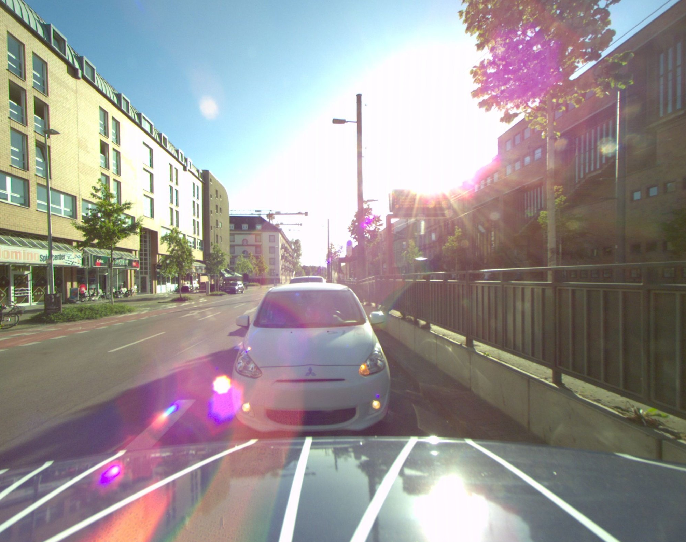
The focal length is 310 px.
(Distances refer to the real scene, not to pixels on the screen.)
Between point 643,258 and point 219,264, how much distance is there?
39.1 metres

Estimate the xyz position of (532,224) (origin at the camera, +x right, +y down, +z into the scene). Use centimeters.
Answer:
(2414, -593, 4365)

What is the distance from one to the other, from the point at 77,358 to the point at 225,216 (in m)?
56.2

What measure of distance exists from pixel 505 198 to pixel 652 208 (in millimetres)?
19554

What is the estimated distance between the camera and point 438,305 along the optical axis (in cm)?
507

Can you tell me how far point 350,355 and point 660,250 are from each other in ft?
111

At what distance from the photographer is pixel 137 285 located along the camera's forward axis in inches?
1229

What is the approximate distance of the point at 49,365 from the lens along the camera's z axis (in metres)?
5.94

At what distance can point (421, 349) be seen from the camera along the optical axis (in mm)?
5377

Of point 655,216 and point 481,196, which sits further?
point 481,196

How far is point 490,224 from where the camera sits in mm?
48423

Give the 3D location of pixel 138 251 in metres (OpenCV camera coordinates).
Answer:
(-20.82, -1.99, 29.38)

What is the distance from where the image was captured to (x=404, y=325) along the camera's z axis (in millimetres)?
6599

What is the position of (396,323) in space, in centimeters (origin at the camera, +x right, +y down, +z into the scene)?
(115, 120, 717)

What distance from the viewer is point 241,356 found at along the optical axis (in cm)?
311

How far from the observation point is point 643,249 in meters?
28.2

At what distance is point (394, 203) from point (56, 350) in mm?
10080

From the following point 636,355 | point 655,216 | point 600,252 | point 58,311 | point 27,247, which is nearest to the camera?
point 636,355

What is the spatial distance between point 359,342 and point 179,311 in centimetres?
1714

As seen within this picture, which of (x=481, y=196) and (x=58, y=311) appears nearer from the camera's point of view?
(x=58, y=311)

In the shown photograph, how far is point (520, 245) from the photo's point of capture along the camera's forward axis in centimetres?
4653

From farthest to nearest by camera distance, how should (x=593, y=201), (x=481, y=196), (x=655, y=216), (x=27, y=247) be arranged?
(x=481, y=196), (x=593, y=201), (x=655, y=216), (x=27, y=247)

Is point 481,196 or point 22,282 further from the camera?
point 481,196
